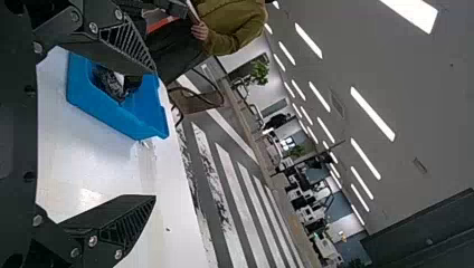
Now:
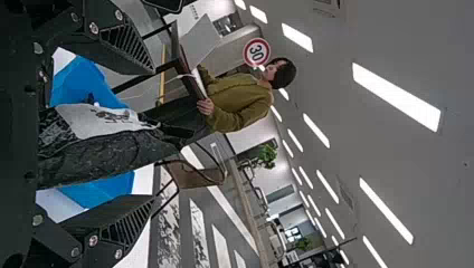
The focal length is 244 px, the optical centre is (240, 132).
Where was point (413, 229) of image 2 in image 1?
[395, 128]
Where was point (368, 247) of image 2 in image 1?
[355, 147]
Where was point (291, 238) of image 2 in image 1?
[286, 147]
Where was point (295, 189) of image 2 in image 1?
[288, 102]
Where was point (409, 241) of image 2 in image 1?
[391, 139]
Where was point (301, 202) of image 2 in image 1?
[294, 114]
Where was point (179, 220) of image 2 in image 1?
[186, 142]
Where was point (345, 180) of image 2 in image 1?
[338, 90]
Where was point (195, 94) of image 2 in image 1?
[188, 18]
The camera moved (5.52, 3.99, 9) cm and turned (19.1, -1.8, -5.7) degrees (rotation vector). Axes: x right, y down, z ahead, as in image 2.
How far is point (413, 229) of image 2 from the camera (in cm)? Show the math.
Match in image 1: (395, 128)
Lens distortion: small
Without the rotation = (395, 128) rotated by (-19.1, 1.8, 5.7) degrees = (412, 231)
Shift in y = 231 − 229 = 2 px, too small to triangulate
Depth ≈ 352.9 cm
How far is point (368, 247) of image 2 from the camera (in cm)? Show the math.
Match in image 1: (355, 147)
Lens distortion: small
Without the rotation = (355, 147) rotated by (-19.1, 1.8, 5.7) degrees = (369, 248)
Shift in x = 369 − 368 = 1 px, too small to triangulate
Depth ≈ 567.0 cm
